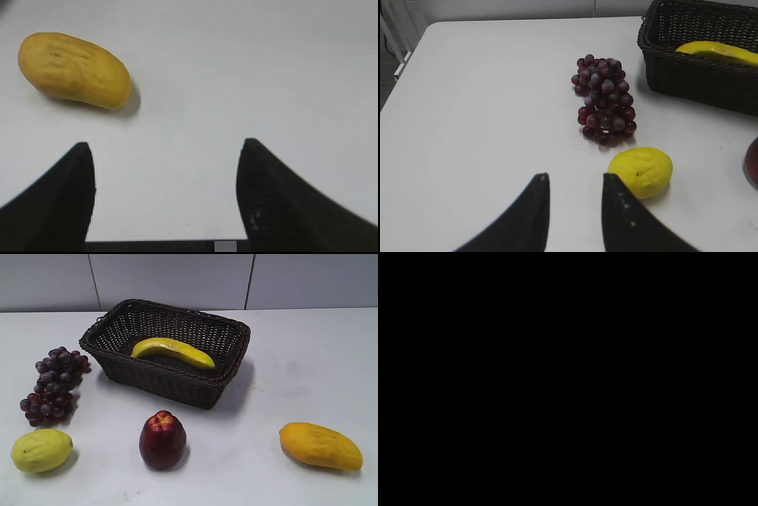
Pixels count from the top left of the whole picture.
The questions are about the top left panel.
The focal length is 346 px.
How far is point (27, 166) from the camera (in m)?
0.316
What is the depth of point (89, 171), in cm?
11.1
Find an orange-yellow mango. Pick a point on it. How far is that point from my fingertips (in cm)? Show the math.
Where the fingertips would meet: at (167, 169), depth ≈ 12.1 cm
Orange-yellow mango: at (75, 70), depth ≈ 30.8 cm
Forward = object depth - fingertip depth = 30.8 - 12.1 = 18.7 cm
Right of the fingertips ≈ -8.4 cm
Down from the fingertips ≈ -4.9 cm
Total distance = sqrt(forward^2 + right^2 + down^2) = sqrt(18.7^2 + (-8.4)^2 + (-4.9)^2) = 21.1 cm
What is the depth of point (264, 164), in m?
0.099
